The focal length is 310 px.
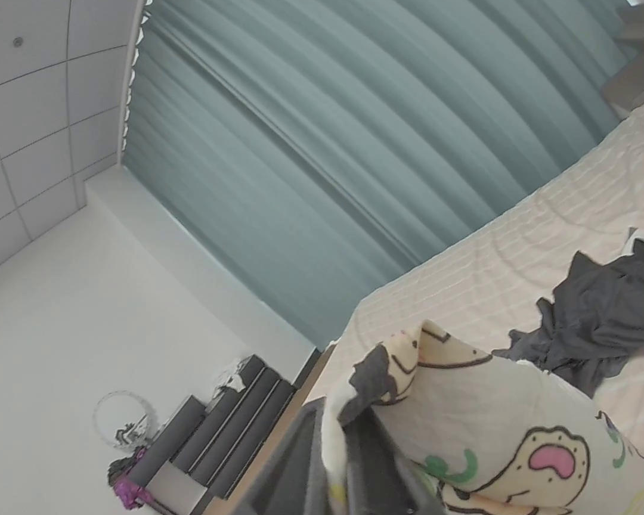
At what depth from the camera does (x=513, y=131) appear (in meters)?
1.19

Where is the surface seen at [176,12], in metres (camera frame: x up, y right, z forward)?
(1.581, -0.961, 1.548)

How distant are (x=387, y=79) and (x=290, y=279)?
1770 mm

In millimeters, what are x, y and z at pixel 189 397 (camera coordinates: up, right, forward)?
(-1190, -1120, 2384)

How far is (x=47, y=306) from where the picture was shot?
230.6 cm

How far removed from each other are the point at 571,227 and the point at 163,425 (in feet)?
10.31

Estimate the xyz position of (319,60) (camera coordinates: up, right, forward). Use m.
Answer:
(1.006, -0.016, 1.403)

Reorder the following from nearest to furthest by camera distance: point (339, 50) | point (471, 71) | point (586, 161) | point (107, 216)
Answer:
point (586, 161) → point (471, 71) → point (339, 50) → point (107, 216)

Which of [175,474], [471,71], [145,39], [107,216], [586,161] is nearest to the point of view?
[586,161]

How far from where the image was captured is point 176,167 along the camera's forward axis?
247.7 centimetres

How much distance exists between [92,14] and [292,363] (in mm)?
3280

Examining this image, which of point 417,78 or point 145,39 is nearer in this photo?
point 417,78

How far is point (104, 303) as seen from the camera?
2.59 m

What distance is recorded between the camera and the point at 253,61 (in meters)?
1.55

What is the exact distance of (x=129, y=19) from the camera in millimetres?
1630

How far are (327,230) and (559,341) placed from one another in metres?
1.73

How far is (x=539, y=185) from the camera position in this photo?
1273 millimetres

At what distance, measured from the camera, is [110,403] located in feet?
7.42

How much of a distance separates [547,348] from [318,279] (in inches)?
80.26

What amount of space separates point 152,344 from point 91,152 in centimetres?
190.2

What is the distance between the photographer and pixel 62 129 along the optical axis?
1892mm

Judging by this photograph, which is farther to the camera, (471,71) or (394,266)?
(394,266)

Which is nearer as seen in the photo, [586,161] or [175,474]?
[586,161]
